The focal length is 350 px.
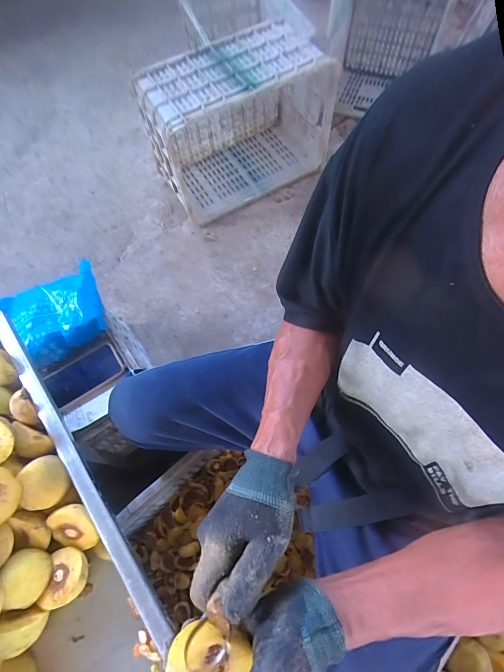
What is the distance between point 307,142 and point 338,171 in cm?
109.9

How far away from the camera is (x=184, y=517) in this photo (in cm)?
70.4

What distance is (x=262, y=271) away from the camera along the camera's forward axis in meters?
1.134

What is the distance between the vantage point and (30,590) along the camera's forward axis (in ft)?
1.348

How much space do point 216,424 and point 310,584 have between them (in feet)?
0.693

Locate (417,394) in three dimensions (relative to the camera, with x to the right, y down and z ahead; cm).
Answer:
(15.1, 5.3, 31.9)

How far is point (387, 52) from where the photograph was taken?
1.415m

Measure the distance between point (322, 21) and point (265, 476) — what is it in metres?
1.476

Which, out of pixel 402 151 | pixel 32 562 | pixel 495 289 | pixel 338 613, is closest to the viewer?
pixel 495 289

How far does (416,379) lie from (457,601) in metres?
0.188

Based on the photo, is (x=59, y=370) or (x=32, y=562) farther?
(x=59, y=370)

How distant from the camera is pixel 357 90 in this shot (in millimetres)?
1437

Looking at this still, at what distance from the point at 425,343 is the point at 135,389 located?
352 millimetres

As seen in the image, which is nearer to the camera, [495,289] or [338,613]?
[495,289]

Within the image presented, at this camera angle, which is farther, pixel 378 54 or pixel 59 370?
pixel 378 54

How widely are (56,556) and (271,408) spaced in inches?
13.73

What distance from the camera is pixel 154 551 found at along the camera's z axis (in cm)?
71.4

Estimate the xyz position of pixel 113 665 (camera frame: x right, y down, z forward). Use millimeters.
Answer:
(-172, 407, 433)

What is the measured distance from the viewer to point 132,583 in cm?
41.4

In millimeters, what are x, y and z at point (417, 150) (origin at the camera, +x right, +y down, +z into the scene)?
(107, -120, 226)

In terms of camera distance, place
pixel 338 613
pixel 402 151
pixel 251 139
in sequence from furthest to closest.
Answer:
pixel 251 139 → pixel 338 613 → pixel 402 151

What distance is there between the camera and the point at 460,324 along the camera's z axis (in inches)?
9.32

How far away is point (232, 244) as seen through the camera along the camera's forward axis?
1.132 metres
